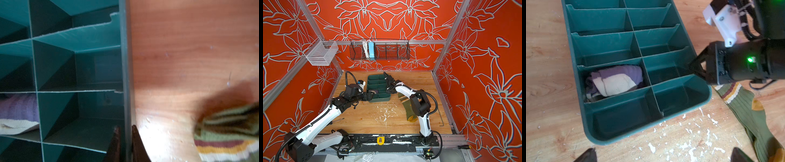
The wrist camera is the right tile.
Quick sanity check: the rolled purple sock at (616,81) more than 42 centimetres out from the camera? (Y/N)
N
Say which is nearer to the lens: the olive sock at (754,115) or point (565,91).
Point (565,91), by the look of it.
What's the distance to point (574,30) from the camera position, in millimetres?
Point (574,30) sits about 282 millimetres away.
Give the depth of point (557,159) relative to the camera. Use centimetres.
24.7 centimetres, roughly.
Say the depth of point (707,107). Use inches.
Its depth is about 14.3 inches.
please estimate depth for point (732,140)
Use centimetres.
About 35.2 centimetres from the camera.
